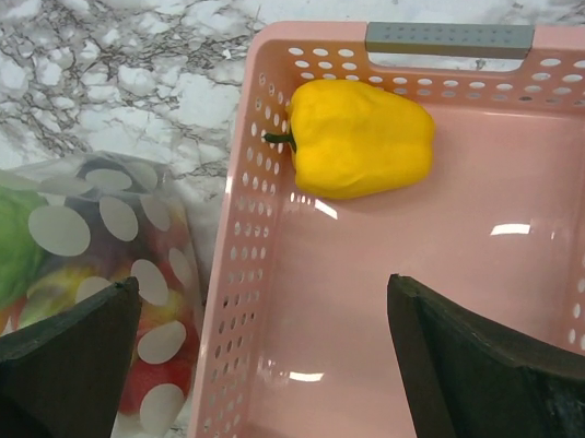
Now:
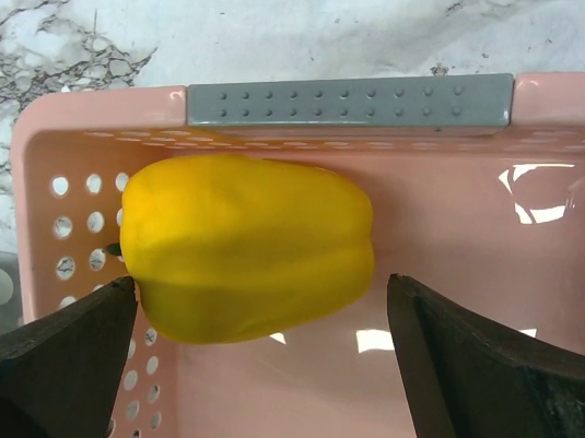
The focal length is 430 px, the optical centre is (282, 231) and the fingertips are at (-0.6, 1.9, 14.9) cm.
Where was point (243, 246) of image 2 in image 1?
[368, 126]
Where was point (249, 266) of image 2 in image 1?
[369, 139]
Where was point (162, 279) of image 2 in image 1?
[318, 140]
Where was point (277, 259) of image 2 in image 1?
[384, 138]
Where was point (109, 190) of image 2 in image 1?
[275, 100]
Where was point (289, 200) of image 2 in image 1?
[396, 105]
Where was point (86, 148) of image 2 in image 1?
[277, 65]
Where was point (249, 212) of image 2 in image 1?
[375, 107]
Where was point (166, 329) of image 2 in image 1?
[313, 171]
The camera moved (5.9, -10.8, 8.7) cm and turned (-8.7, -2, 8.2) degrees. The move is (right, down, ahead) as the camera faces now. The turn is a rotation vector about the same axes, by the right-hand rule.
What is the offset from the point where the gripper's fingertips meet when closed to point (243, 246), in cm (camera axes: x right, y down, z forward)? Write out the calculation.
Match in image 1: (368, 126)
Lens distortion: small
With the camera's turn undone = (368, 126) rotated by (8.7, 2, -8.2) degrees = (367, 39)
Disparity in y = 39 − 246 = -207 px
Pixels from centre = 39 − 231 = -192 px
Depth = (focal length × move down − pixels from centre × move ahead) / disparity = (430 × (-10.8) − (-192) × 8.7) / (-207) = (-4644 − (-1670.4)) / (-207) = -2973.6 / (-207) = 14.4 cm
Right of the camera = (x − centre x) × depth / focal length = (243 − 282) × 14.4 / 430 = -1.3 cm
Down from the camera = (y − centre y) × depth / focal length = (246 − 231) × 14.4 / 430 = 0.5 cm
From the fingertips = (right, down, depth) − fingertips = (-1.3, 0.5, 14.4) − (-0.6, 1.9, 14.9) = (-0.7, -1.4, -0.5) cm
Would closing now pinch that exact spot? maybe
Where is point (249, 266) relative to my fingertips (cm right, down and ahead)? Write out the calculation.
Match in image 1: (369, 139)
Lens distortion: small
With the camera's turn undone = (369, 139) rotated by (8.7, 2, -8.2) degrees = (370, 54)
Disparity in y = 54 − 266 = -212 px
Pixels from centre = 54 − 231 = -177 px
Depth = (focal length × move down − pixels from centre × move ahead) / disparity = (430 × (-10.8) − (-177) × 8.7) / (-212) = (-4644 − (-1539.9)) / (-212) = -3104.1 / (-212) = 14.6 cm
Right of the camera = (x − centre x) × depth / focal length = (249 − 282) × 14.6 / 430 = -1.1 cm
Down from the camera = (y − centre y) × depth / focal length = (266 − 231) × 14.6 / 430 = 1.2 cm
From the fingertips = (right, down, depth) − fingertips = (-1.1, 1.2, 14.6) − (-0.6, 1.9, 14.9) = (-0.5, -0.7, -0.3) cm
Would closing now pinch that exact spot? yes
